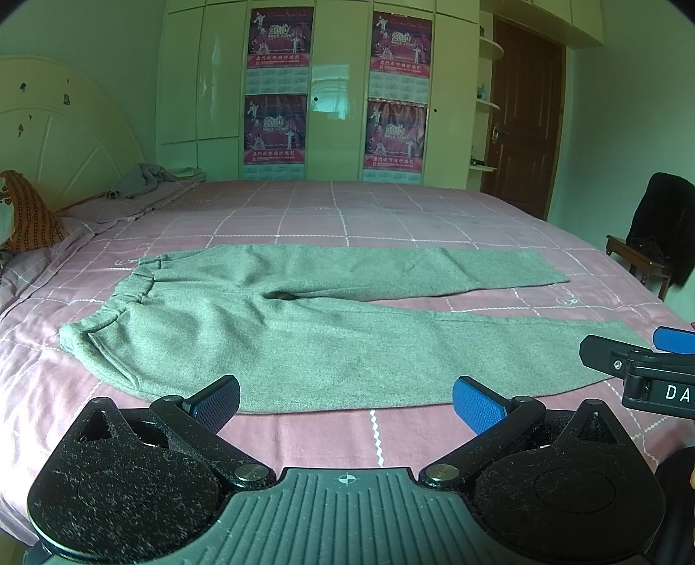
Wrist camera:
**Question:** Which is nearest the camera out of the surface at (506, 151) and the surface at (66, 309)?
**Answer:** the surface at (66, 309)

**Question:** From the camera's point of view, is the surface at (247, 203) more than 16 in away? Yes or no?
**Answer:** yes

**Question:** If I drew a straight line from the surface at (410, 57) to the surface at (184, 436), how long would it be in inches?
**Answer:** 88.5 in

